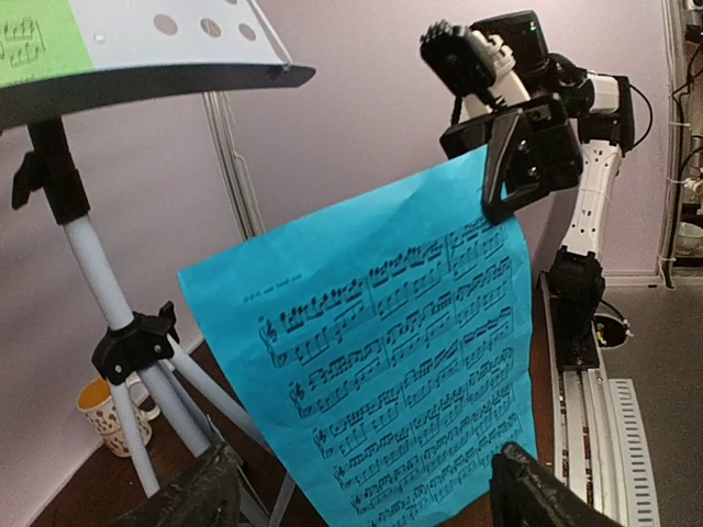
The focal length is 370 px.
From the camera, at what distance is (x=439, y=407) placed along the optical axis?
0.771 feet

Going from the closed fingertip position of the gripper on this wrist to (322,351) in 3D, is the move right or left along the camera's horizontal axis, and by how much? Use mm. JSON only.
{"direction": "left", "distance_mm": 20}

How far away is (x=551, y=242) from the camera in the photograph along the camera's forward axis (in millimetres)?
732

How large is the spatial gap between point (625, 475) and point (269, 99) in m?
0.957

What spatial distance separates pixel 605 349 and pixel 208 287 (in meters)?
0.599

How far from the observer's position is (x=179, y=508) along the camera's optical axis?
2.37 inches

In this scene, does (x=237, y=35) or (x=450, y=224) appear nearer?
(x=450, y=224)

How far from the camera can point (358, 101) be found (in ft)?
2.366

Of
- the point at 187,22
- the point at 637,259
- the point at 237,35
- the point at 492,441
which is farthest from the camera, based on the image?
the point at 637,259

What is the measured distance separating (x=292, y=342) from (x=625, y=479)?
1.400 feet

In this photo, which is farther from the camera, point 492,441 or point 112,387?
point 492,441

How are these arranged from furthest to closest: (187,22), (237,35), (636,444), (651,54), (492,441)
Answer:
(651,54), (636,444), (492,441), (237,35), (187,22)

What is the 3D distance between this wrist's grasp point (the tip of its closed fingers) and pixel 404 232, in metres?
0.118

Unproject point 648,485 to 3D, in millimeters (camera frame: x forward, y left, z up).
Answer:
(292, -334, -245)

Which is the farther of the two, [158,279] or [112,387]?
[158,279]

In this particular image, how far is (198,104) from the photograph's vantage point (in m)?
0.793

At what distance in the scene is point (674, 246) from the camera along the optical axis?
0.585 meters

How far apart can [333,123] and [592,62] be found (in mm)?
553

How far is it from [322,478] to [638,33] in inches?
32.44

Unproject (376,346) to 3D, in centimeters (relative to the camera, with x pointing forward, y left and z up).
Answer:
(19.3, -0.8, -3.7)

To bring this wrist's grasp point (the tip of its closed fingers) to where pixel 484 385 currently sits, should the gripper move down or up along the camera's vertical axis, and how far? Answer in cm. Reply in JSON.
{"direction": "down", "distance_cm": 2.9}

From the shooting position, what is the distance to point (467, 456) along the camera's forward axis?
0.874 ft

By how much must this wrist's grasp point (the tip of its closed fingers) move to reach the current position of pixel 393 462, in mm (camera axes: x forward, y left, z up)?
(134, -21, -73)

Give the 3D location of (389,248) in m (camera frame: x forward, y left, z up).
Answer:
(0.180, -0.014, 0.013)

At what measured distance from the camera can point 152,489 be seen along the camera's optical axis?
0.214m

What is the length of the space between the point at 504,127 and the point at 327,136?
626mm

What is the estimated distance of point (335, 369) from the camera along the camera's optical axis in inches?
7.23
